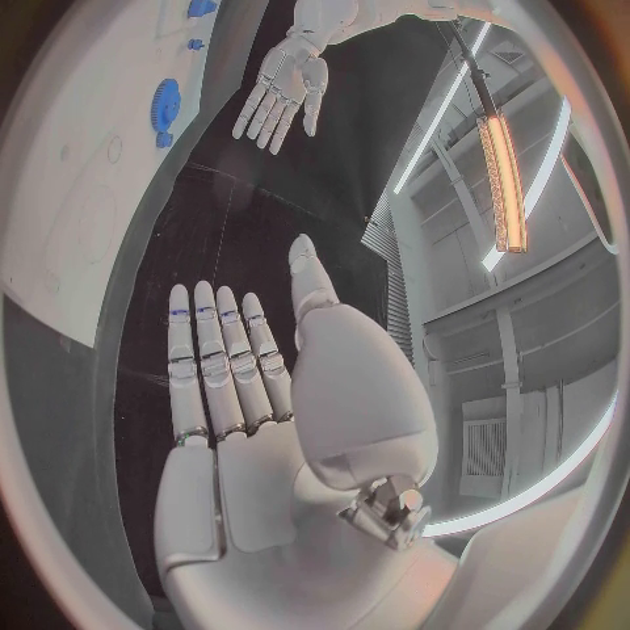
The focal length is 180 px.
What's nearer the camera in this picture, pixel (238, 210) or pixel (370, 263)?

pixel (238, 210)

What's the range from the camera to pixel (183, 154)? Answer in centimeters. Digits only.

26.5

Distance of pixel (376, 264) from the lens? Answer in centimeters. Digits only.

121.5

Quick one: depth of pixel (361, 267)? Answer in centimeters. Digits only.

113.1

Say the depth of pixel (453, 204). Answer in centimeters. Digits only.

184.0

